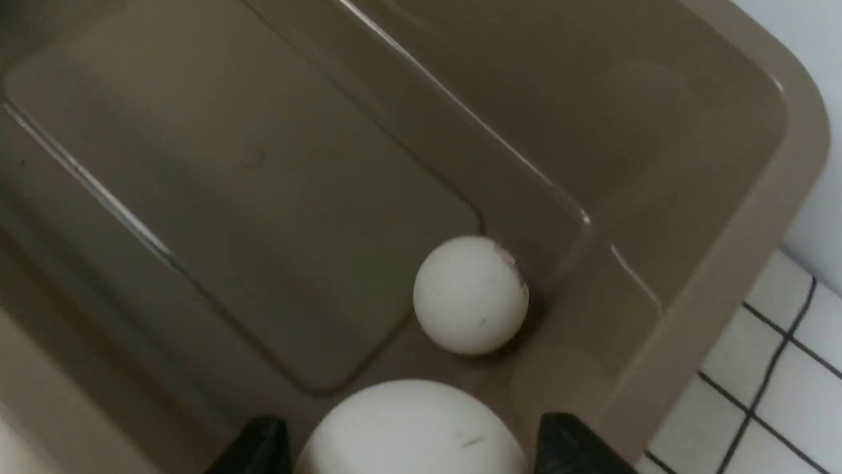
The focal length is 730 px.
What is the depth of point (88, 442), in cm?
14.6
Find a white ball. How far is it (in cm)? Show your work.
Location: (470, 286)
Opposite edges: (444, 242), (494, 350)
Span in pixels = sqrt((494 - 444)^2 + (350 - 242)^2) = 119 px
Physical span: about 4.2 cm
Depth = focal length * physical span / span in pixels = 730 * 4.2 / 119 = 25.8 cm
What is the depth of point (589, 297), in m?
0.246
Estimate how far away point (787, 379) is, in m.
0.290
